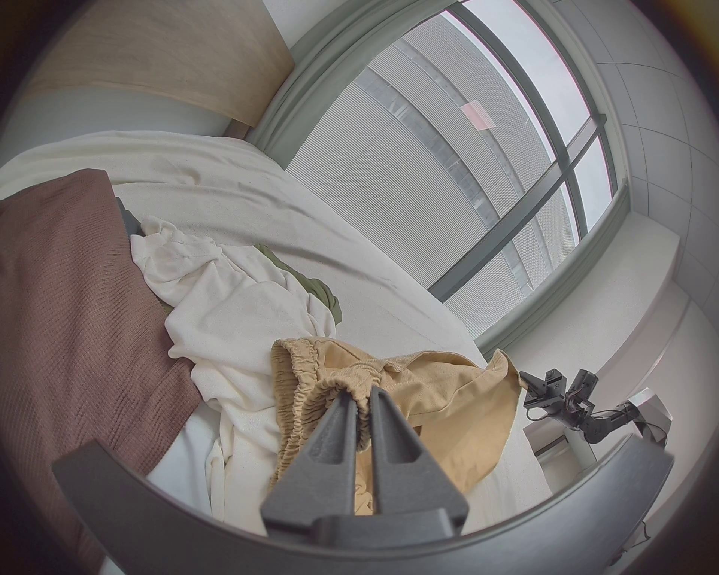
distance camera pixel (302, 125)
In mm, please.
757 mm
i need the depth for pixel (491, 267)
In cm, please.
128 cm
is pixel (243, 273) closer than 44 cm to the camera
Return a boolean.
true
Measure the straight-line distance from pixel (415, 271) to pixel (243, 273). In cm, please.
129 cm
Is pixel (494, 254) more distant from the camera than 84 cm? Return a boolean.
true
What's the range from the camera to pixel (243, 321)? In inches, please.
6 in
